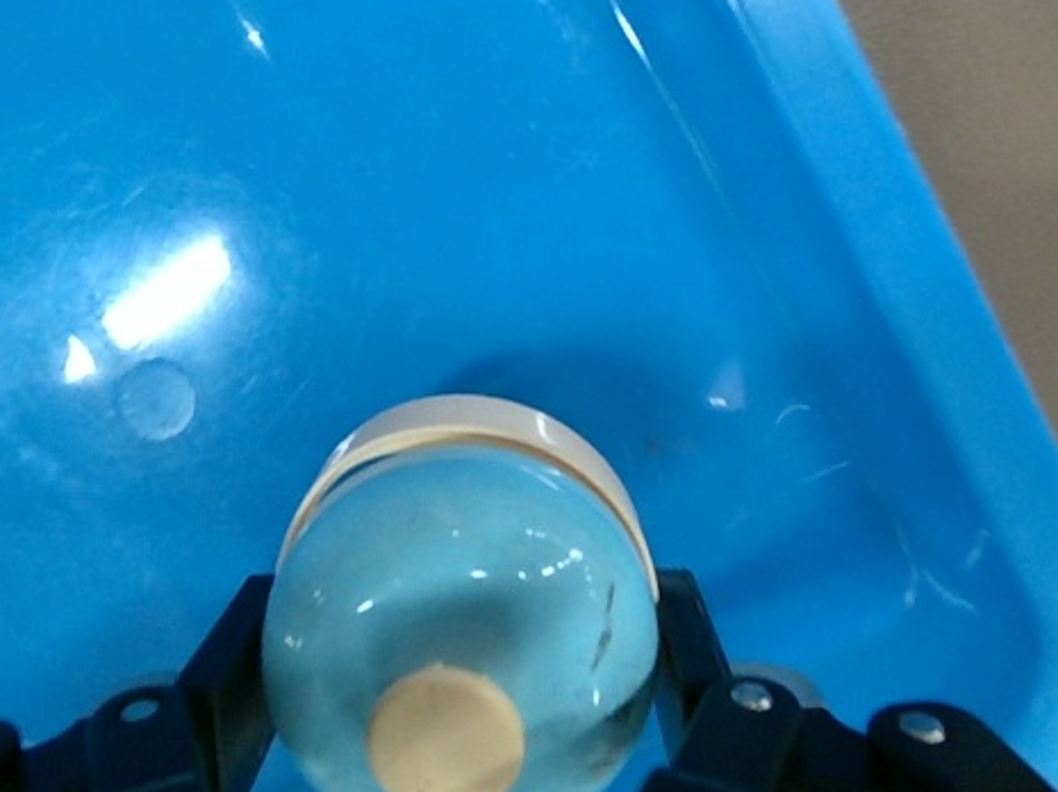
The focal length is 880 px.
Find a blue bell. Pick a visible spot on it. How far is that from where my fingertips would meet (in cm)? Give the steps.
Where the fingertips would meet: at (467, 608), depth: about 16.4 cm
Blue bell: at (463, 638), depth: about 11.7 cm
Ahead = object depth - fingertip depth = 11.7 - 16.4 = -4.7 cm
Right of the fingertips: about 0.2 cm
Down from the fingertips: about -1.3 cm
Straight-line distance = sqrt(ahead^2 + right^2 + down^2) = sqrt((-4.7)^2 + 0.2^2 + (-1.3)^2) = 4.9 cm
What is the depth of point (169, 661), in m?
0.18
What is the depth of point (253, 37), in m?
0.16
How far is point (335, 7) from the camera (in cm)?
16.2
